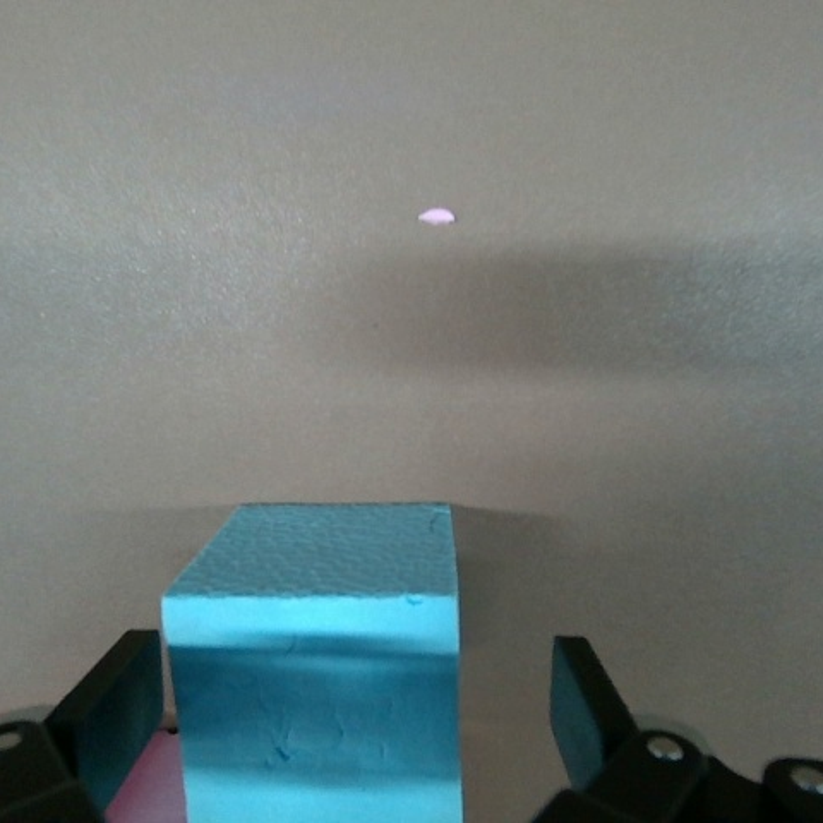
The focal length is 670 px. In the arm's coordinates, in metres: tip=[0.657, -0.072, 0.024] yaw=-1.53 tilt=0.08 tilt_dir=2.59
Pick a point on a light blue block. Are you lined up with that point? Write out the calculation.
Light blue block: pixel (312, 671)
Going straight down, the gripper lands at: (358, 670)
Offset right in the picture ≈ -0.005 m
Offset up in the picture ≈ 0.017 m
Picture right, in the arm's axes = (cos(yaw), sin(yaw)) = (cos(-1.53), sin(-1.53)) = (0.041, -0.999)
Picture up, in the arm's axes = (-sin(yaw), cos(yaw)) = (0.999, 0.041)
Move = offset right · picture right + offset up · picture up = -0.005 · (0.041, -0.999) + 0.017 · (0.999, 0.041) = (0.017, 0.006) m
Target = tip + move = (0.657, -0.072) + (0.017, 0.006) = (0.674, -0.066) m
Distance to move = √(0.017² + 0.006²) = 0.018 m
Lined up (within 0.02 m)? 0.018 < 0.02, so yes
